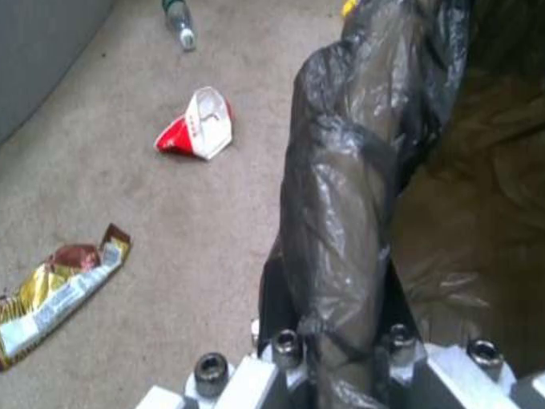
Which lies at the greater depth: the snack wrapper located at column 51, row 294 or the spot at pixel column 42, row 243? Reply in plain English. The spot at pixel column 42, row 243 sits farther back.
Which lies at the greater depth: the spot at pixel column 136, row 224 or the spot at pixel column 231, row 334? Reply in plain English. The spot at pixel column 136, row 224 sits farther back.
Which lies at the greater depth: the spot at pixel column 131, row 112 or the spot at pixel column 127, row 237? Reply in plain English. The spot at pixel column 131, row 112 sits farther back.
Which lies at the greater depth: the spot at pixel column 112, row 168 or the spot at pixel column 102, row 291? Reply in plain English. The spot at pixel column 112, row 168 sits farther back.
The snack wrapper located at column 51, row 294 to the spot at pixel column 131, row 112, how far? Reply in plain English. About 35.5 centimetres, straight-line.
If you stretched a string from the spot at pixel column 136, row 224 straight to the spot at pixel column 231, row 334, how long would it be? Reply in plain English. Around 21.4 centimetres, point to point.
